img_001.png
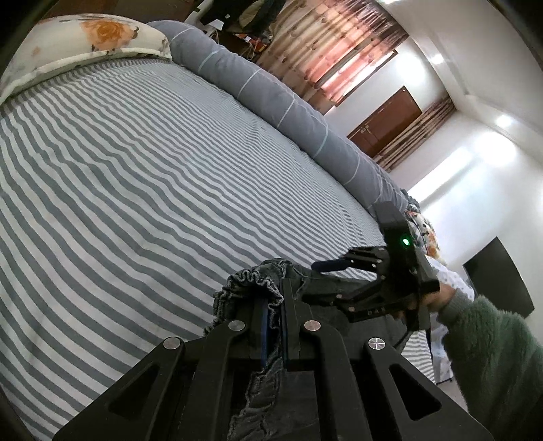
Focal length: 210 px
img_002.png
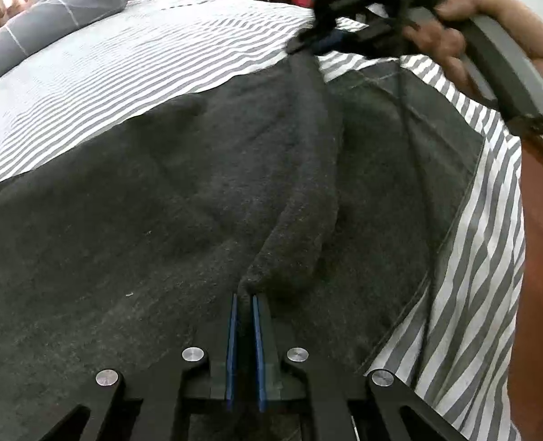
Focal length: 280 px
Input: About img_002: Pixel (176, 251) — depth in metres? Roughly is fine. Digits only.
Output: 0.14
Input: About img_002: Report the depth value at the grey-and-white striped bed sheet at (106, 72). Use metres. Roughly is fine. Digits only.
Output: 0.29
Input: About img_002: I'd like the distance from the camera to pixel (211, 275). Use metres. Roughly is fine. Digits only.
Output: 0.13
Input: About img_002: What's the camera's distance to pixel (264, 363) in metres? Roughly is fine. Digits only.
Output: 0.07
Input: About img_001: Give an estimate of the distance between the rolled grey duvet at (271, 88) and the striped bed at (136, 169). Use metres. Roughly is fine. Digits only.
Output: 0.66
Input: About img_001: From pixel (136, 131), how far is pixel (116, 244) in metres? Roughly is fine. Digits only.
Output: 0.19
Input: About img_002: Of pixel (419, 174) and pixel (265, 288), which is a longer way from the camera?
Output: pixel (419, 174)
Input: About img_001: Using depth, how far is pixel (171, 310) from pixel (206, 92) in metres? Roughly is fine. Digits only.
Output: 0.60
